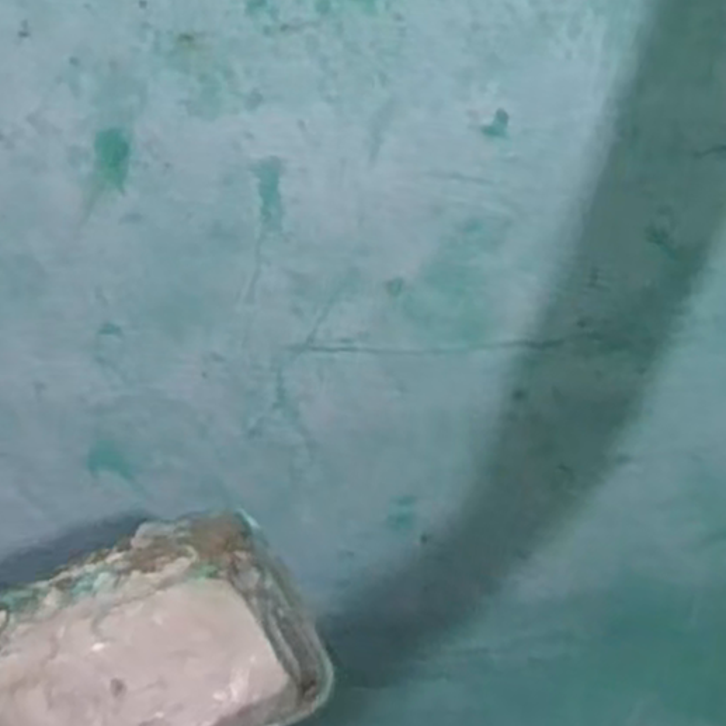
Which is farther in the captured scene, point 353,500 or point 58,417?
point 353,500

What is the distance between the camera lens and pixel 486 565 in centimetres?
90.6

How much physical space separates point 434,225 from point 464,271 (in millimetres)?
45

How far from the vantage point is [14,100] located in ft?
1.516

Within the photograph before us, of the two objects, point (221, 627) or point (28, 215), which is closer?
point (28, 215)

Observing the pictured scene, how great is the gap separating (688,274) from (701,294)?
24 mm

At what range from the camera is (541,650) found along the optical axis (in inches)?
41.69

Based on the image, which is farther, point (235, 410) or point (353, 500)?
point (353, 500)

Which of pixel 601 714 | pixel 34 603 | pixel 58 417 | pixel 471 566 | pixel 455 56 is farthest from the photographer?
pixel 601 714

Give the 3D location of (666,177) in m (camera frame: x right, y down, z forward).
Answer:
(0.152, -0.094, 0.564)

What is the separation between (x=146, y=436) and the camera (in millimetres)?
685

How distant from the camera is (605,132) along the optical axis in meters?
0.531

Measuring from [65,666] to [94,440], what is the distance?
0.160 metres

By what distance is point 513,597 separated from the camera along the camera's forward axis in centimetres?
96.0

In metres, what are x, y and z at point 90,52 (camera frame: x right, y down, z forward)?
(-0.112, -0.127, 0.447)

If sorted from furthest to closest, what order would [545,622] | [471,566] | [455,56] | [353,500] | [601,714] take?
[601,714]
[545,622]
[471,566]
[353,500]
[455,56]

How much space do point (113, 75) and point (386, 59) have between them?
0.384 ft

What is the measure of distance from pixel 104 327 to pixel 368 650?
0.507m

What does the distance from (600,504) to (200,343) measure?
370 millimetres

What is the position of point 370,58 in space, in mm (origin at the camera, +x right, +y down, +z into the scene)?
(3, -131, 471)

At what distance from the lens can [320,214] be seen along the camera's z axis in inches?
21.47

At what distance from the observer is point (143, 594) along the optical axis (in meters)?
0.588

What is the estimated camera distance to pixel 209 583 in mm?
613
